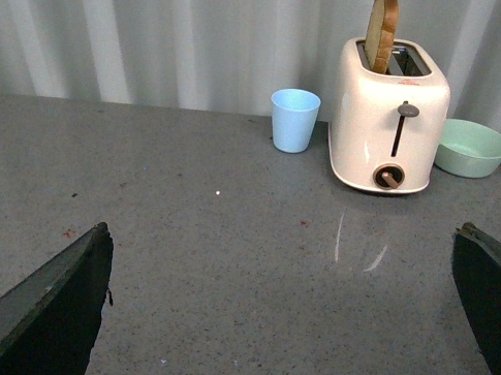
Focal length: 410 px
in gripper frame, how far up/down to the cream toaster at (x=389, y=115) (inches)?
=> 6 in down
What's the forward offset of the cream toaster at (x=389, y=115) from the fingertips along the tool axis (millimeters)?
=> 373 mm
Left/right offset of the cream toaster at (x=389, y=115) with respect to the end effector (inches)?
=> 7 in to the right
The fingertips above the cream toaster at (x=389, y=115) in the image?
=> no
